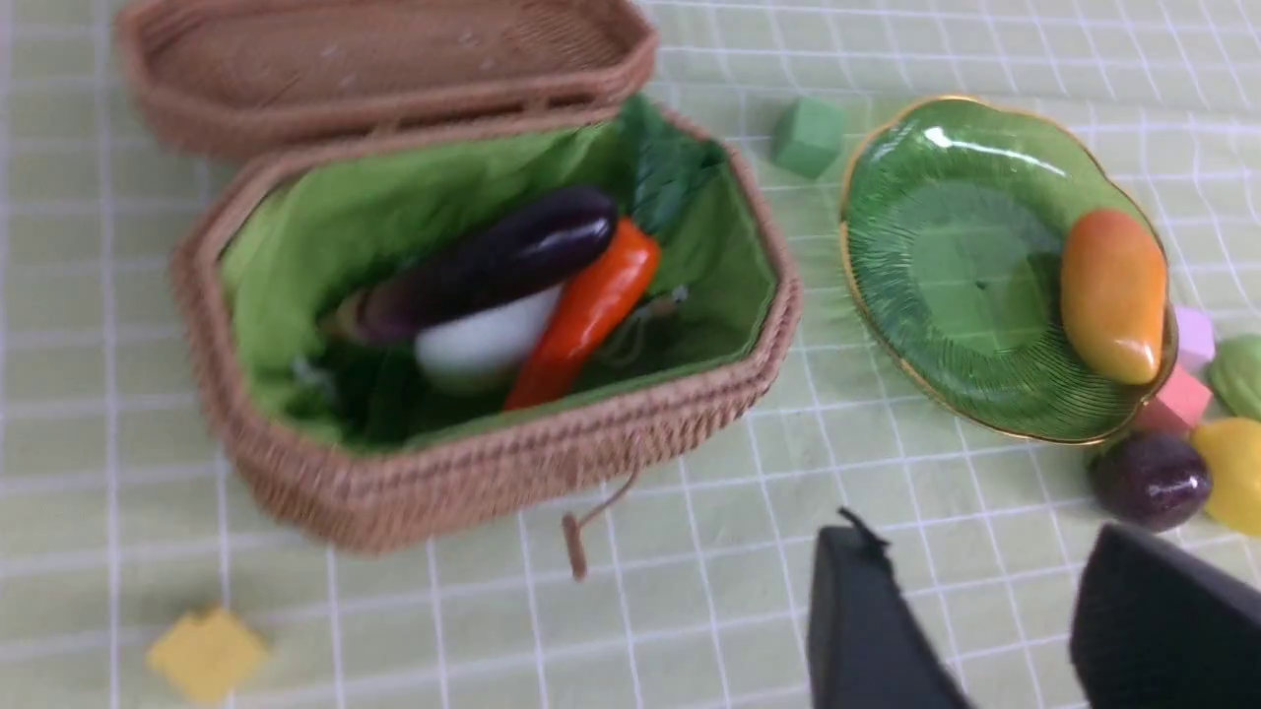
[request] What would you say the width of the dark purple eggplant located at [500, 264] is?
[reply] 1.4in or so.
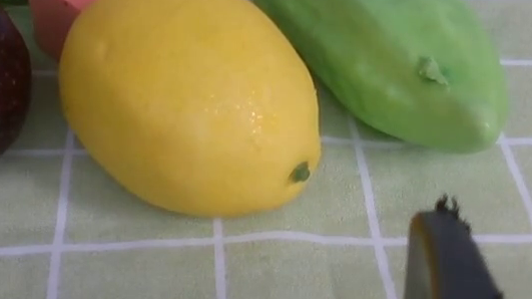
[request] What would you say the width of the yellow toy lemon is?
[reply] 3.4in or so.
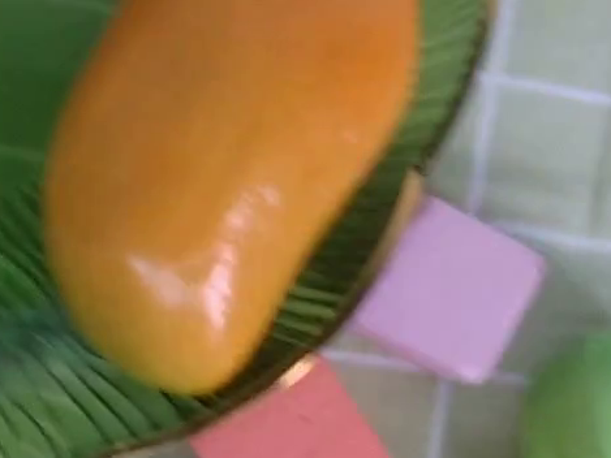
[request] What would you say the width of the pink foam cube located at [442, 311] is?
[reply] 1.3in or so.
